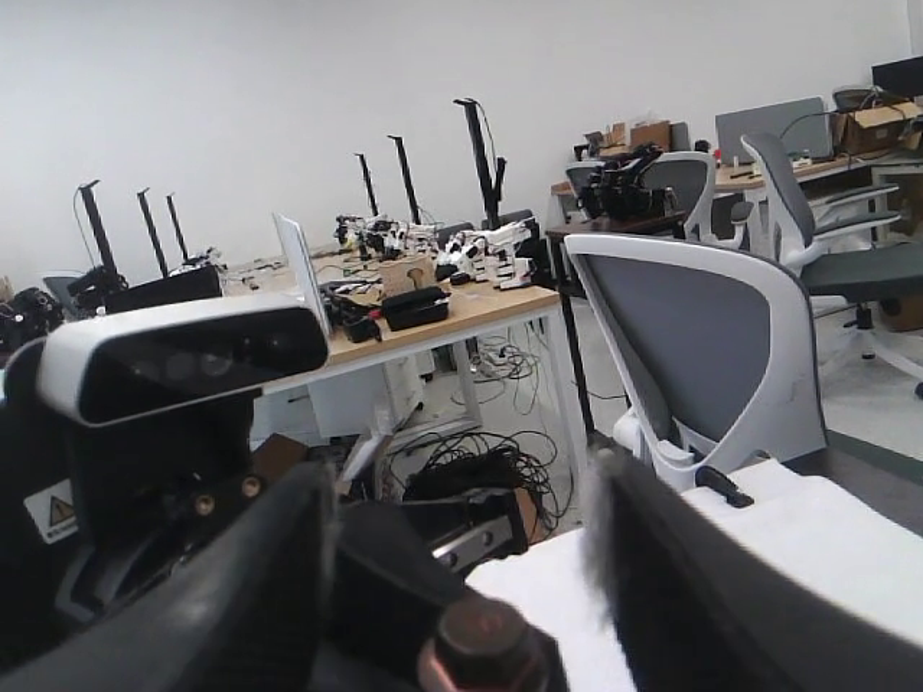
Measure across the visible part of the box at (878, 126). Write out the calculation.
Physical size ≈ 20.0 cm
Endpoints: (876, 108), (881, 151)
Size in pixels = √((881 − 876)² + (151 − 108)²) = 43 px
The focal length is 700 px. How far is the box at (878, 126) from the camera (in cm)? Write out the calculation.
Depth = focal length × physical size / size in pixels = 700 × 20.0 / 43 = 325.6 cm
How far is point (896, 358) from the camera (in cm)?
269.9
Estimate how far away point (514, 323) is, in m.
1.970
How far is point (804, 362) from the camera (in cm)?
89.6
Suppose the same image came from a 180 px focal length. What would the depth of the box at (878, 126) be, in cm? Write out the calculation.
Depth = focal length × physical size / size in pixels = 180 × 20.0 / 43 = 83.7 cm
